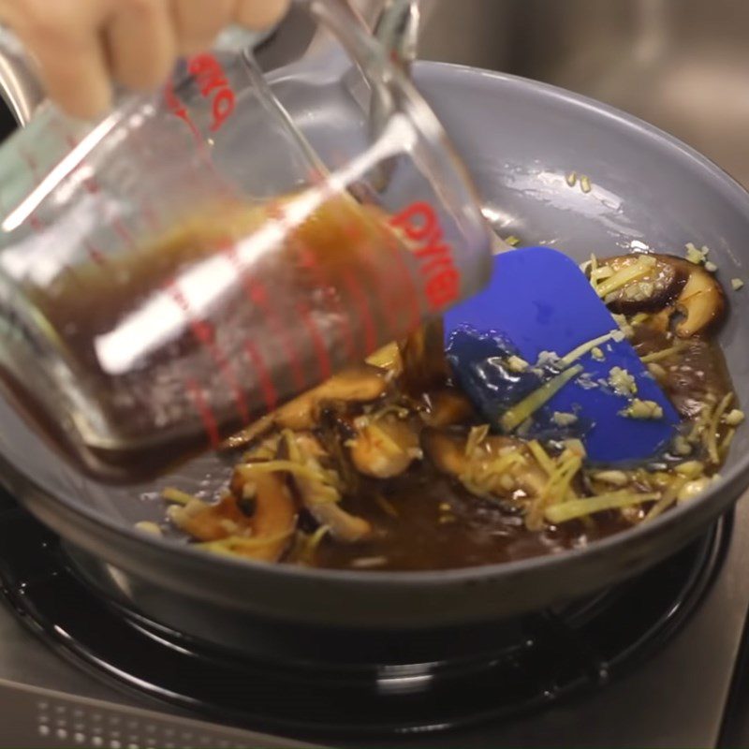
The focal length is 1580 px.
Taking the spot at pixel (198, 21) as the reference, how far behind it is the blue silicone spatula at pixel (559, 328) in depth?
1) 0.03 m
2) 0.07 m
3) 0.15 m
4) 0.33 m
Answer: 3)
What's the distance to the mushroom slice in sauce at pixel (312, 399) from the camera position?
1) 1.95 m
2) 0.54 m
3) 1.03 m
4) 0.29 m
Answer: 2)
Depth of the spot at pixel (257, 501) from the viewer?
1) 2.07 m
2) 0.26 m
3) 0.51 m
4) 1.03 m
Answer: 3)
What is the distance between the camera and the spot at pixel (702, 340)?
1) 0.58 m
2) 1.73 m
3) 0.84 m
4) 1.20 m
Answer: 1)
